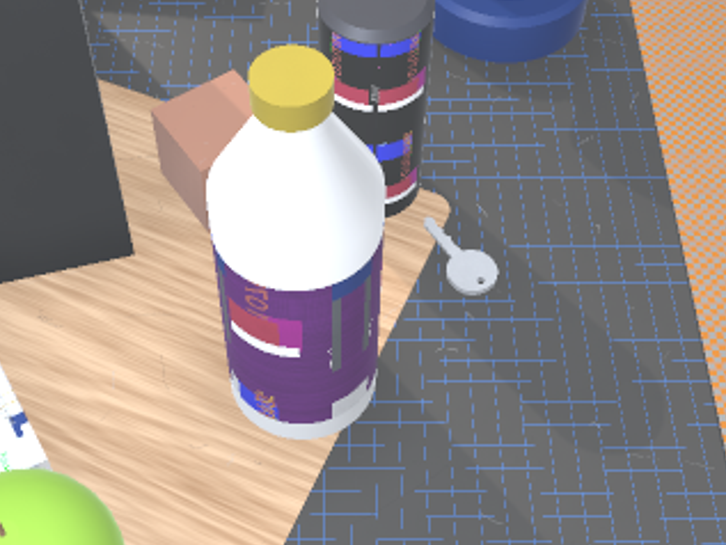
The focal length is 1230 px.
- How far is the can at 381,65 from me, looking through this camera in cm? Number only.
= 54.6
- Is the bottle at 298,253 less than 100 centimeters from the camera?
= yep
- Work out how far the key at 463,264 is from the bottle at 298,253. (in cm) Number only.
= 18.7
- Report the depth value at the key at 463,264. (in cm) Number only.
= 62.3
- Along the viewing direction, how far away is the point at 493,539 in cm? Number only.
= 54.2
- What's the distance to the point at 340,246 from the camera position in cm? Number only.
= 45.5
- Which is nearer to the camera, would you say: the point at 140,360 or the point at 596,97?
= point at 140,360
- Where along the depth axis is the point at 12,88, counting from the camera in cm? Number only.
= 51.2
